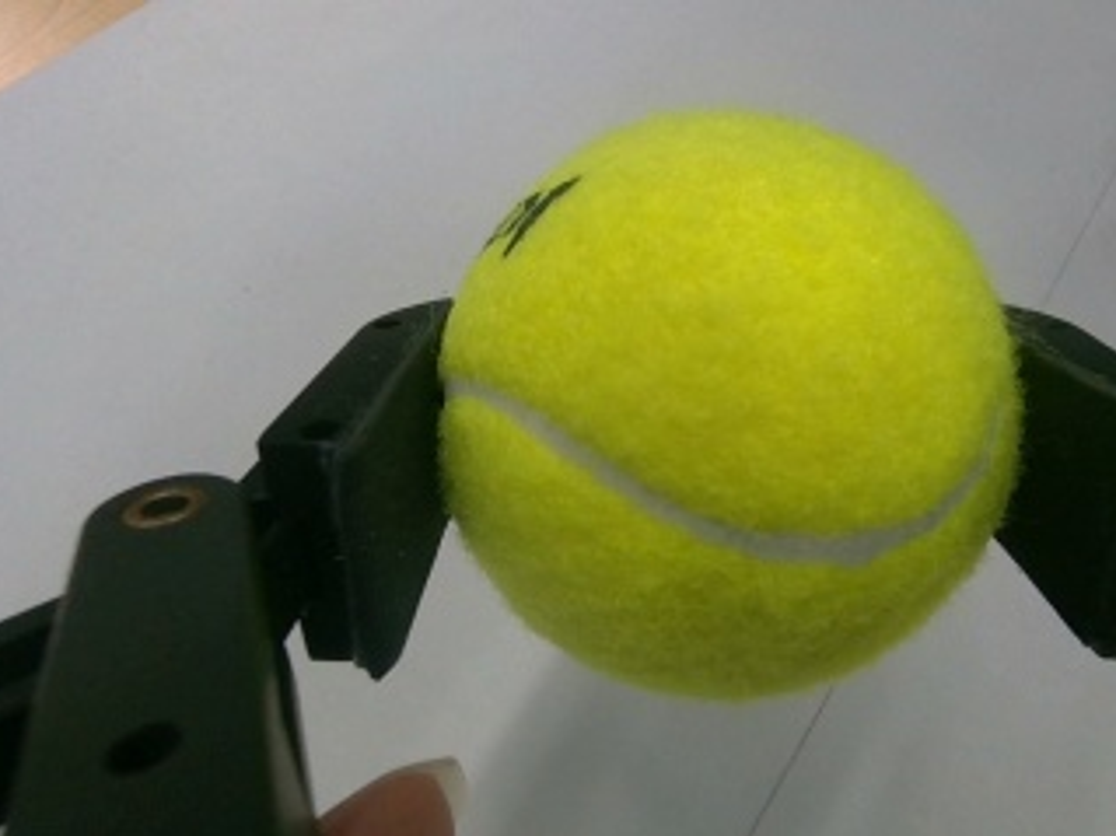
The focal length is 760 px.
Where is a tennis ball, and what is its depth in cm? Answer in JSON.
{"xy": [729, 421], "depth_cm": 7.3}
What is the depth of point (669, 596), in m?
0.078
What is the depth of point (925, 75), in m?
0.277
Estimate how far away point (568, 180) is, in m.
0.086
